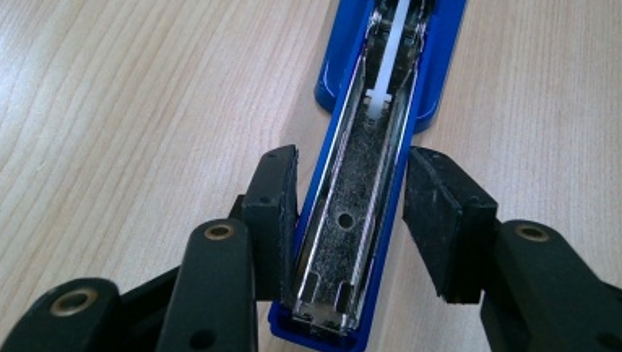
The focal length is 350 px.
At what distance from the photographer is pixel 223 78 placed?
0.15 m

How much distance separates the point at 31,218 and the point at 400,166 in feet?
0.44

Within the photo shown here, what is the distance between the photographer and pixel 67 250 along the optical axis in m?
0.13

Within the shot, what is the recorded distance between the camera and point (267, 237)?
3.00 inches

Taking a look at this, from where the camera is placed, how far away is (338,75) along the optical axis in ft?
0.46

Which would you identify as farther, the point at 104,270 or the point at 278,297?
the point at 104,270

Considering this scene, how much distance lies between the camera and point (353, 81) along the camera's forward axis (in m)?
0.12

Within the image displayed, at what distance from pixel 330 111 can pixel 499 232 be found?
3.46 inches

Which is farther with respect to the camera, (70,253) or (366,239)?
(70,253)

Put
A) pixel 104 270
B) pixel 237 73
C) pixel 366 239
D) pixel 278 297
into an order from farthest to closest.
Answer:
pixel 237 73
pixel 104 270
pixel 366 239
pixel 278 297

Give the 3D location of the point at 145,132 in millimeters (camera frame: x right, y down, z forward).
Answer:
(-67, -18, 143)

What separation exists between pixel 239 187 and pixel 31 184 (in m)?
0.08

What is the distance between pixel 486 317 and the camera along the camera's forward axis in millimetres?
72

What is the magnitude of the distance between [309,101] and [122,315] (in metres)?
0.11

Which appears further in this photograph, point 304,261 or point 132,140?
point 132,140

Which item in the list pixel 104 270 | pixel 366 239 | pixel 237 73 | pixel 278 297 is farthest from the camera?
pixel 237 73

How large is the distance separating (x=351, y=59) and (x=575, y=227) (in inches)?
4.16

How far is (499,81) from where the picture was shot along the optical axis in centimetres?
15.1

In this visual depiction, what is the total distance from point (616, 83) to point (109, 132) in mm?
218

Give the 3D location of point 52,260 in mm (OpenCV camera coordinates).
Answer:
(-92, 30, 127)

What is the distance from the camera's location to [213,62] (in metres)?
0.15

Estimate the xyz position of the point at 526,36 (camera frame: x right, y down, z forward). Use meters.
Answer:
(0.100, -0.065, 0.160)

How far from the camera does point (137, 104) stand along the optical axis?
0.15 metres
